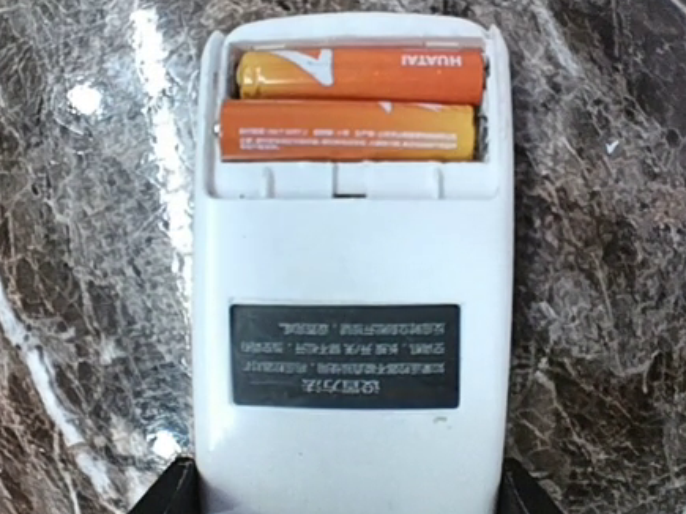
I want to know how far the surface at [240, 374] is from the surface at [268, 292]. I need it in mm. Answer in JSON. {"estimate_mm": 14}
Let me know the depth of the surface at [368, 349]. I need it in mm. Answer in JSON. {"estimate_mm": 84}
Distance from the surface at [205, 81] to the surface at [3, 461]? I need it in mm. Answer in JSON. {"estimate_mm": 108}
